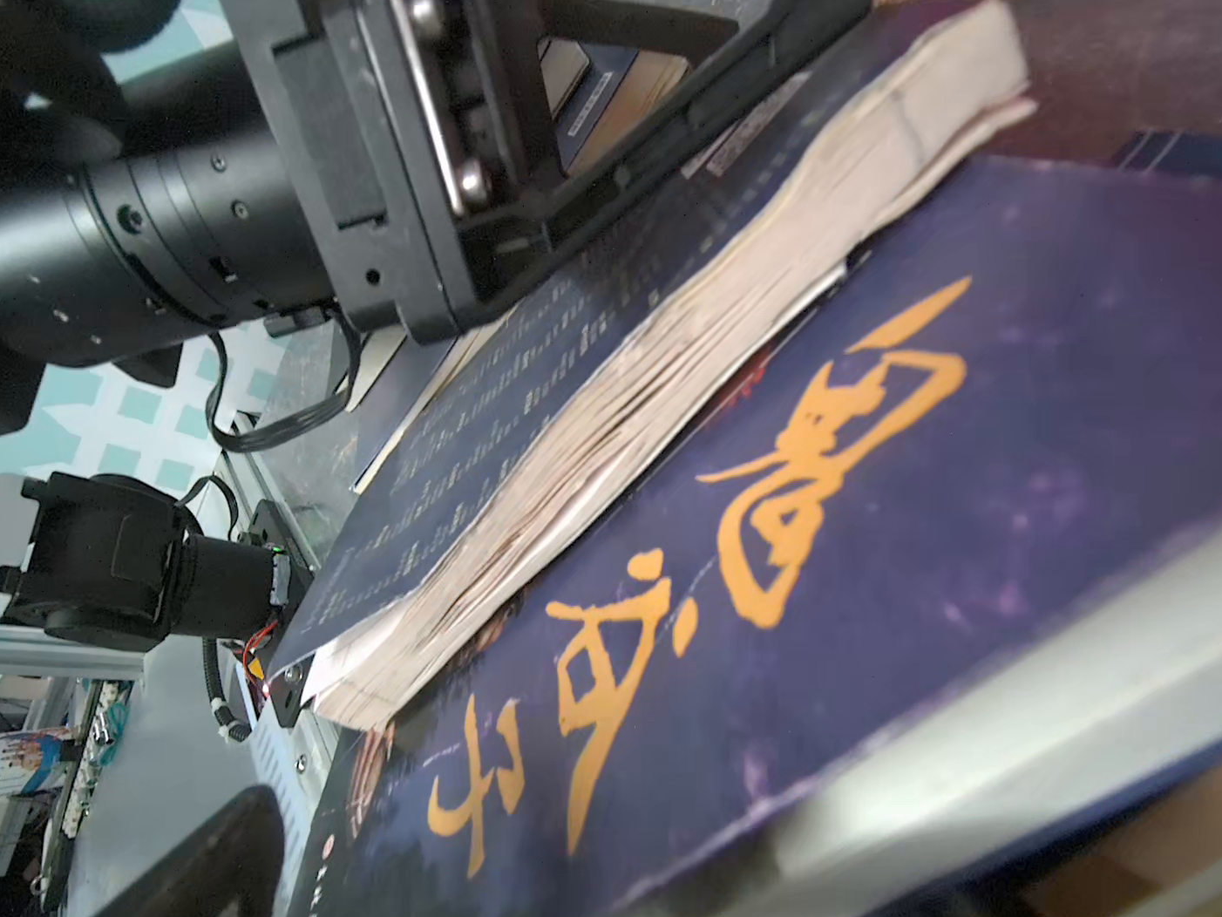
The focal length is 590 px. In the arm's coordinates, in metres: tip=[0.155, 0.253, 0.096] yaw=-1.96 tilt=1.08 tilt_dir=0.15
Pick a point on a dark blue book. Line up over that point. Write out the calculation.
Dark blue book: pixel (1099, 349)
Going straight down, the gripper lands at: (575, 833)
Error right in the image: about 0.077 m
Error up in the image: about 0.046 m
Image right, in the arm's axes = (cos(yaw), sin(yaw)) = (cos(-1.96), sin(-1.96)) = (-0.379, -0.925)
Image up, in the arm's axes = (-sin(yaw), cos(yaw)) = (0.925, -0.379)
Move = error right * image right + error up * image up = 0.077 * (-0.379, -0.925) + 0.046 * (0.925, -0.379) = (0.013, -0.089) m
New position = tip + move = (0.155, 0.253) + (0.013, -0.089) = (0.168, 0.164) m
Length of the move = sqrt(0.013^2 + (-0.089)^2) = 0.090 m
Lined up to begin with (within 0.02 m)? 0.090 >= 0.02, so no
